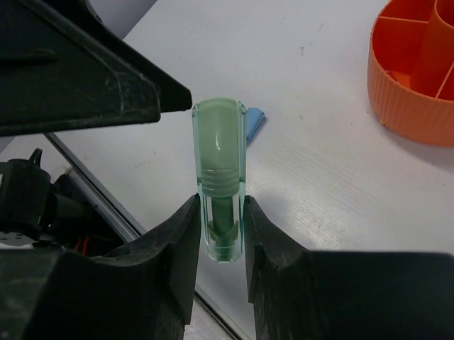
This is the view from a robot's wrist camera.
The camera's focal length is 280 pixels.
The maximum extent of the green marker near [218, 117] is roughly 8 cm.
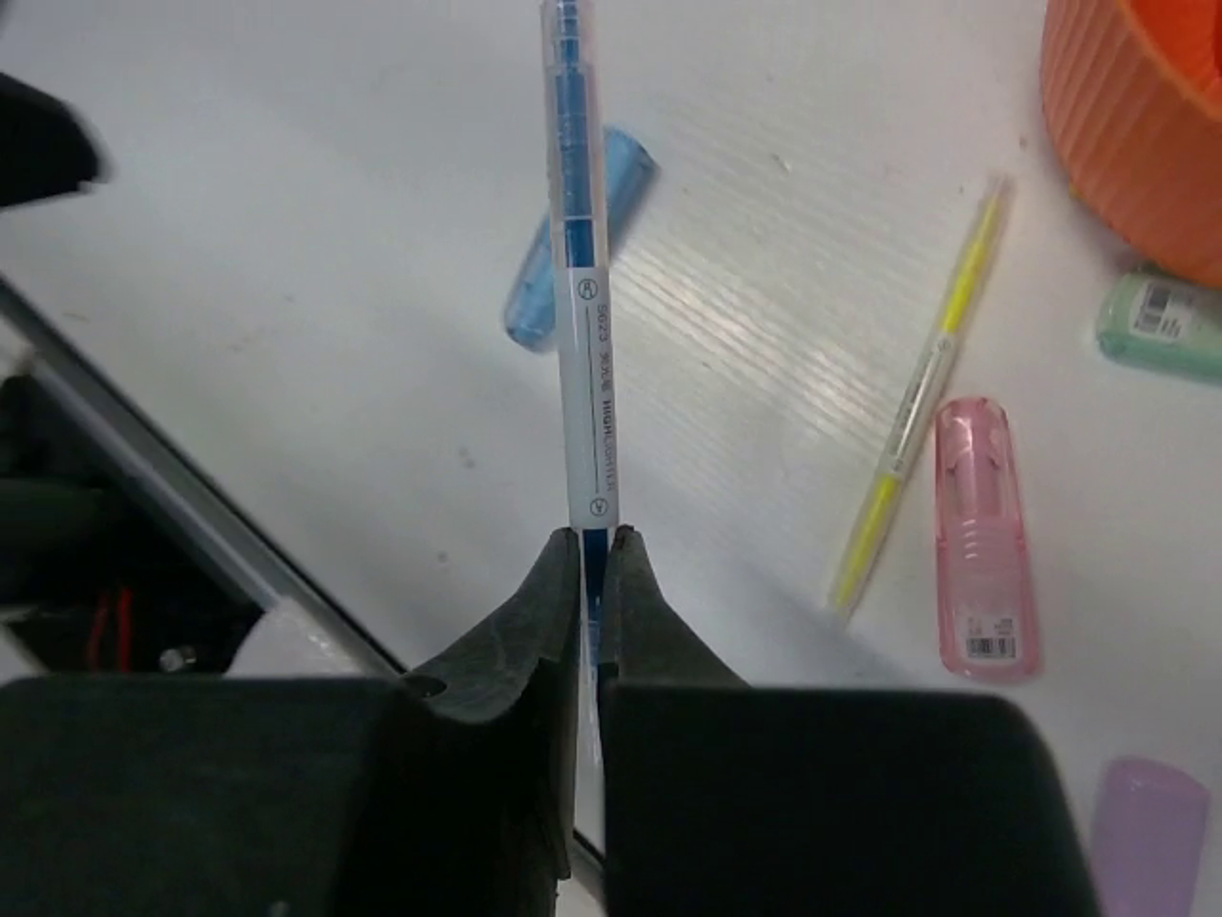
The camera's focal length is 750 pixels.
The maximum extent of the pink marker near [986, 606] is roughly 8 cm.
